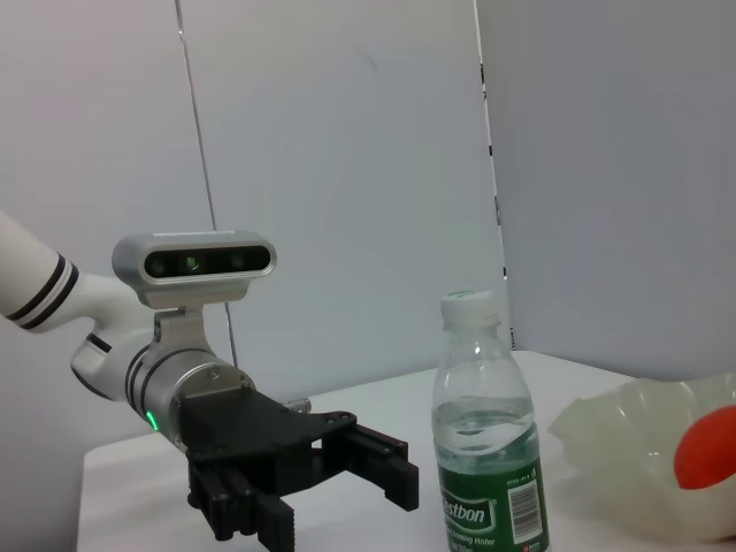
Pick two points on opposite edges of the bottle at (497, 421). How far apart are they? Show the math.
True size ≈ 5.7 cm
Edge pixels: (433, 429), (533, 418)
Size in the image = sqrt((533 - 433)^2 + (429 - 418)^2) = 101 px
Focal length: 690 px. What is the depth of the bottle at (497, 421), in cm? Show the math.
Distance from the camera = focal length * true size / size in the image = 690 * 5.7 / 101 = 38.9 cm
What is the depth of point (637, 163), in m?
0.780
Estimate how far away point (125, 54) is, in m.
0.804
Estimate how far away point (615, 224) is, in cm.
82.3
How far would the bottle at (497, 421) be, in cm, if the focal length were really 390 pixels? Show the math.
Distance from the camera = focal length * true size / size in the image = 390 * 5.7 / 101 = 22.0 cm
